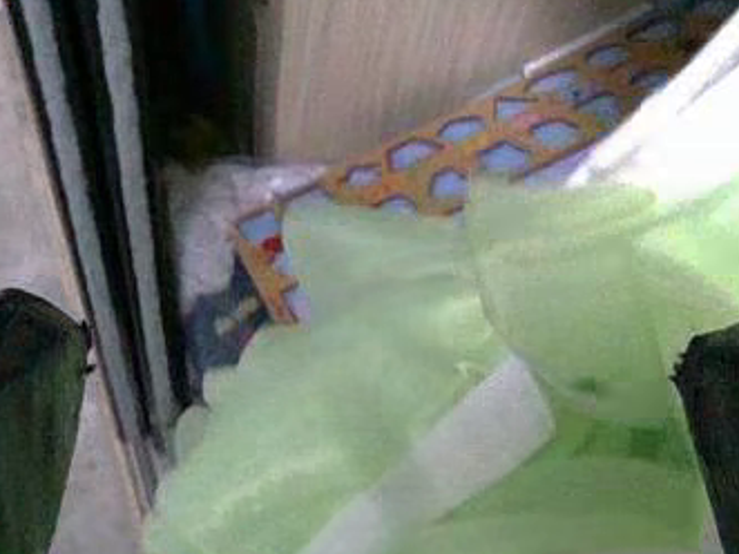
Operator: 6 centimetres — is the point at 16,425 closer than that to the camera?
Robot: no
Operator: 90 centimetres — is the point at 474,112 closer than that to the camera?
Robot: yes
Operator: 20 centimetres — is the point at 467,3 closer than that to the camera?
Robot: no
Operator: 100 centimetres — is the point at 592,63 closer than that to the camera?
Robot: yes
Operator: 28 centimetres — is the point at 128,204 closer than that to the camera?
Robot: no
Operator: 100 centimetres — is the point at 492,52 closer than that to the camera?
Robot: yes
